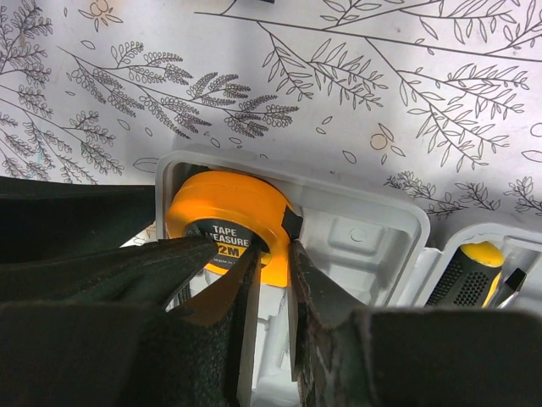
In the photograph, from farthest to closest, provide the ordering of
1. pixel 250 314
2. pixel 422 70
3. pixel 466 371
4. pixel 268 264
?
pixel 268 264
pixel 422 70
pixel 250 314
pixel 466 371

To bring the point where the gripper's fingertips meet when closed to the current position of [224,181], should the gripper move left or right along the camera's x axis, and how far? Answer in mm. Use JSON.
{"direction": "left", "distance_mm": 20}

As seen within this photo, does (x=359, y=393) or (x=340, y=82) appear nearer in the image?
(x=359, y=393)

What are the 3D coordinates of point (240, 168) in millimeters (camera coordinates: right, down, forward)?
(-15, -17, 144)

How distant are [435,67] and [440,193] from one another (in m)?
0.06

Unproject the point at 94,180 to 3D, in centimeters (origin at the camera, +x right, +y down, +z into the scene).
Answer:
(-10.0, -1.5, 18.4)

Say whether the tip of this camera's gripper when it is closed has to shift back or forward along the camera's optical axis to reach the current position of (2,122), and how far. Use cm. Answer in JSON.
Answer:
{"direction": "forward", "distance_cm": 2.7}

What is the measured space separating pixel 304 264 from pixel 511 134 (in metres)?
0.10

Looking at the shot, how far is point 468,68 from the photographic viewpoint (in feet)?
0.41

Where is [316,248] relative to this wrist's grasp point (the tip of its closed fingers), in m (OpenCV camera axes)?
(0.022, 0.002, 0.018)

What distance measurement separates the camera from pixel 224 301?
81mm

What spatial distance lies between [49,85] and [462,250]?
0.21 m

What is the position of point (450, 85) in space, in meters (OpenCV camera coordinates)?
(0.070, -0.048, 0.129)

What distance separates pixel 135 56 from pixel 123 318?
0.14 meters

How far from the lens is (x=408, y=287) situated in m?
0.15

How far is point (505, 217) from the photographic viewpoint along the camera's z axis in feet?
0.48

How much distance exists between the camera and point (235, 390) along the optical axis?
69 millimetres

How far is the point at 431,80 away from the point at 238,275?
10.6 cm

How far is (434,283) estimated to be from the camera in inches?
5.82

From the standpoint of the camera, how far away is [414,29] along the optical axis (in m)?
0.12

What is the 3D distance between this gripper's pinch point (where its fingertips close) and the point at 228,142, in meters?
0.06

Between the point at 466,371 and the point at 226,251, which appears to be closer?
the point at 466,371

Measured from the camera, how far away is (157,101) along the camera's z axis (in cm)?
15.4

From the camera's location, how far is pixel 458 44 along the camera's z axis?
12.2 cm

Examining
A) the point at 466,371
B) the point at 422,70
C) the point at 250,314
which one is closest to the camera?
the point at 466,371

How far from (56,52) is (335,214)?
0.15 meters

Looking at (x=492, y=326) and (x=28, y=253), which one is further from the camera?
(x=28, y=253)
